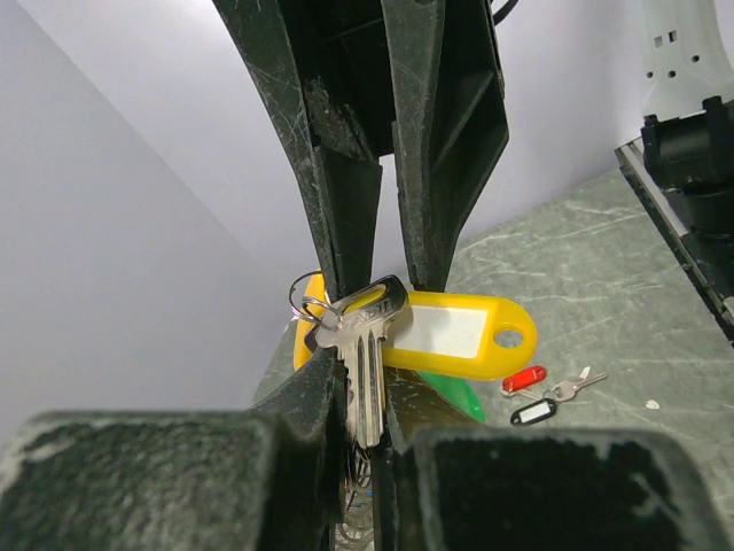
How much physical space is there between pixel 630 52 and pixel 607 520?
2.580 ft

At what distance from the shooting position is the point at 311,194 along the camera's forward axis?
0.127m

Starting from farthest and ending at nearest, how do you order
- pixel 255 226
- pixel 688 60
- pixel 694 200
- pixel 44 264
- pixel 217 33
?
pixel 255 226, pixel 217 33, pixel 44 264, pixel 694 200, pixel 688 60

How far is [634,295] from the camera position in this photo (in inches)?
18.88

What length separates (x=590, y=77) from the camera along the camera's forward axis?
2.184 ft

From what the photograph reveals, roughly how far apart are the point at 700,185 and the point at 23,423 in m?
0.806

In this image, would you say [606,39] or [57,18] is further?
[57,18]

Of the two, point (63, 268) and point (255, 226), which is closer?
point (63, 268)

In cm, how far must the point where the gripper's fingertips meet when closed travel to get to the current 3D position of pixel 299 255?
83.2

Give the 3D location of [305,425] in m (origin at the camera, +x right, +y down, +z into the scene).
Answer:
(-0.010, 0.023, 0.071)

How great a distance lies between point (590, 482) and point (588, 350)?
0.485 metres

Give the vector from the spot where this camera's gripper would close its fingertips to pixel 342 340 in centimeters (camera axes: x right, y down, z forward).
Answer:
(-0.7, -0.4, -4.0)

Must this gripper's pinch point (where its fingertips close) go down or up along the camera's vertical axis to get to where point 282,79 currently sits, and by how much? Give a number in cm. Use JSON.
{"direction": "up", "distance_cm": 7.4}

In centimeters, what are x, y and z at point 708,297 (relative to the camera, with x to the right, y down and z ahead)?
(32.7, 1.9, 42.5)

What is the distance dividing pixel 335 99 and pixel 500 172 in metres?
0.689

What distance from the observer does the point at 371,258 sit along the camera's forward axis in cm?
14.9

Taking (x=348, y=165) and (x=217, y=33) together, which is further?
(x=217, y=33)

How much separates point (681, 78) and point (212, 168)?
30.03 inches

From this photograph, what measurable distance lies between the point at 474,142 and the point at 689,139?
35.1 cm

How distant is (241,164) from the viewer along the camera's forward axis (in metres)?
0.866

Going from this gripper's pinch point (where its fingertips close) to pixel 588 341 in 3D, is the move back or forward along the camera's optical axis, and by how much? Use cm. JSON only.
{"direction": "forward", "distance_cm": 32.2}

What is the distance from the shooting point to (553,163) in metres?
0.750

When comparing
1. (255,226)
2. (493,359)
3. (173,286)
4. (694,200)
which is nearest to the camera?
(493,359)

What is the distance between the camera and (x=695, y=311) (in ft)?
1.380

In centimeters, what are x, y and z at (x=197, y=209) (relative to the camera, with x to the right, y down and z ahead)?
(-34.6, -14.2, 92.1)

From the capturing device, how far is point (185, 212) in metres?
0.890

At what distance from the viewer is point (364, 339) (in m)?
0.106
